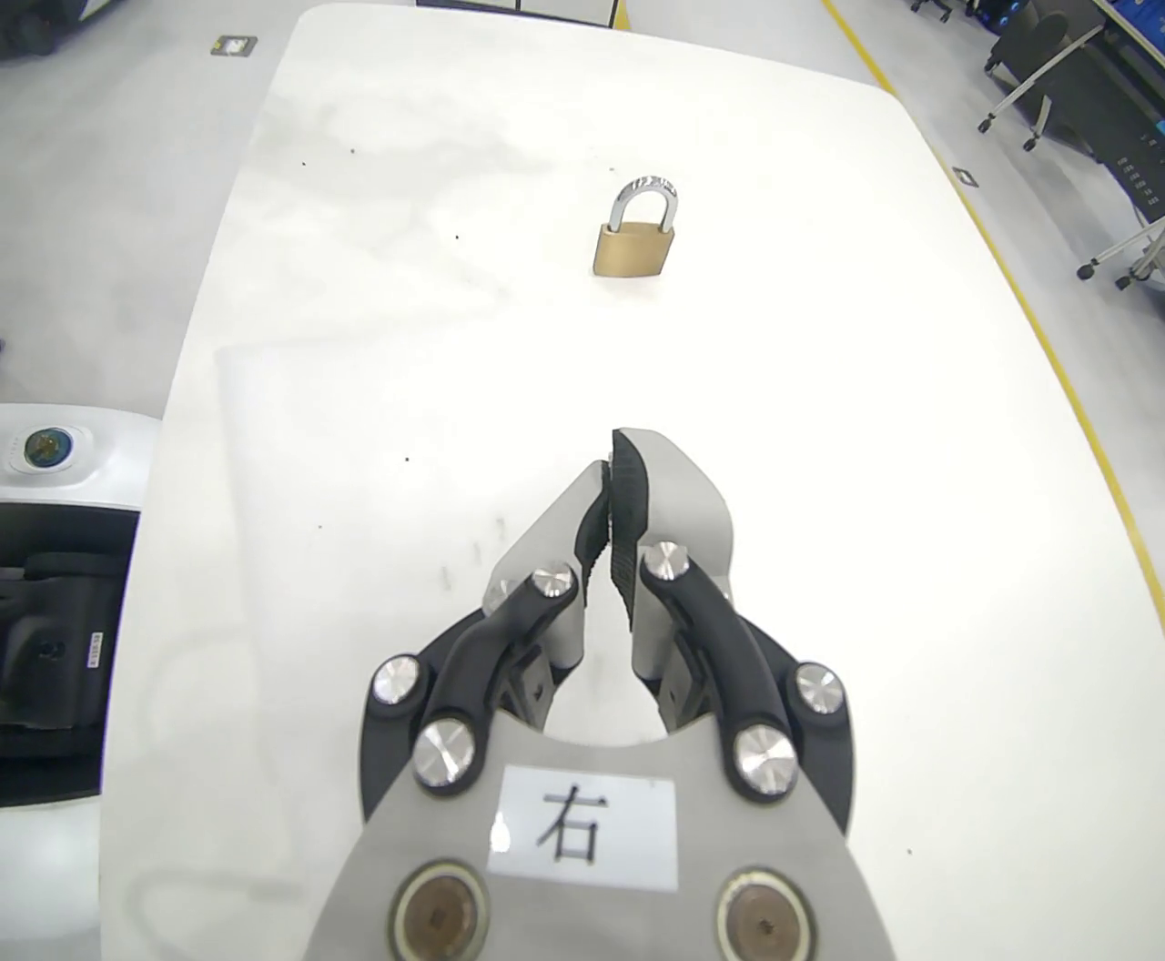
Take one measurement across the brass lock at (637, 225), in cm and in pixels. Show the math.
Real span ≈ 6.0 cm
Edge pixels: (628, 277), (647, 177)
Span in the image = √((647 - 628)² + (277 - 177)²) = 102 px
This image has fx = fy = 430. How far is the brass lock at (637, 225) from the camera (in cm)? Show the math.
Distance from the camera = focal length × real span / span in the image = 430 × 6.0 / 102 = 25.3 cm
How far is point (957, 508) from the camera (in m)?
0.253
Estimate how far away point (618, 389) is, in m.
0.245
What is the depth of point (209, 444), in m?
0.201
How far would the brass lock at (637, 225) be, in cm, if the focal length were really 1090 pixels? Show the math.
Distance from the camera = focal length × real span / span in the image = 1090 × 6.0 / 102 = 64.1 cm
